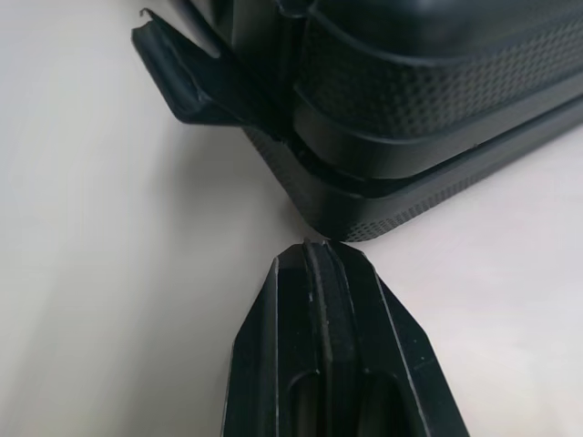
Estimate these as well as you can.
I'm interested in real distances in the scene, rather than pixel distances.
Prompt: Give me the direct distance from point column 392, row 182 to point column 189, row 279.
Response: 5.9cm

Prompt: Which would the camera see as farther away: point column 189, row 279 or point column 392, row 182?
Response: point column 189, row 279

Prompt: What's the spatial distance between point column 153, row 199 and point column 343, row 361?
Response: 7.8cm

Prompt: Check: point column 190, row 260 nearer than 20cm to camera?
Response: yep

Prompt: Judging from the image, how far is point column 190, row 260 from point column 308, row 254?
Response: 4.1cm

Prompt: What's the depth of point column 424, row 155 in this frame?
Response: 6.4cm

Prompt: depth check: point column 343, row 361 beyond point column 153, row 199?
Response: nope

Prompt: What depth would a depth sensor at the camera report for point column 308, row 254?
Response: 7.3cm

